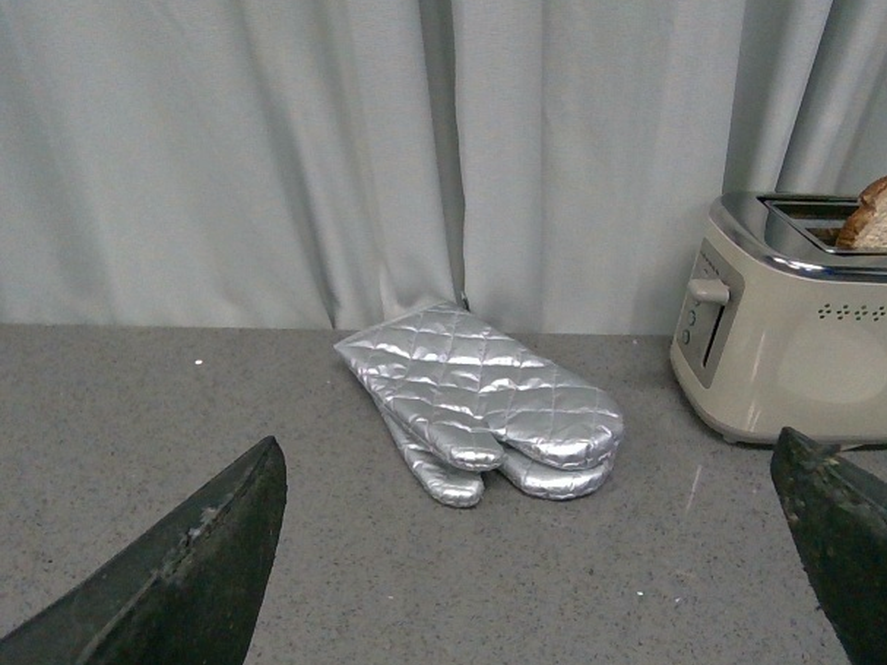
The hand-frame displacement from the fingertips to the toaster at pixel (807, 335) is 25.4 cm to the right, 15.3 cm down and 31.3 cm forward.
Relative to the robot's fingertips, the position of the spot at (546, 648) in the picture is lower.
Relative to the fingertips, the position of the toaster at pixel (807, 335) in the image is higher.
